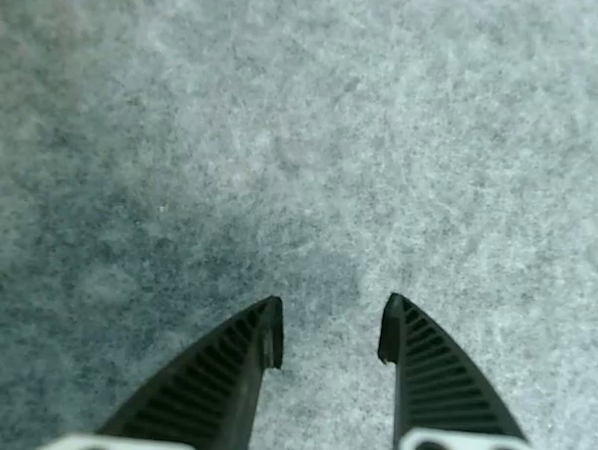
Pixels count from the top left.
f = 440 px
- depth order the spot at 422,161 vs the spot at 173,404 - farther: spot at 422,161
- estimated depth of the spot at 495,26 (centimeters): 15.6
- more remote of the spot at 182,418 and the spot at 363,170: spot at 363,170
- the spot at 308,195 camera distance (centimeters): 14.1
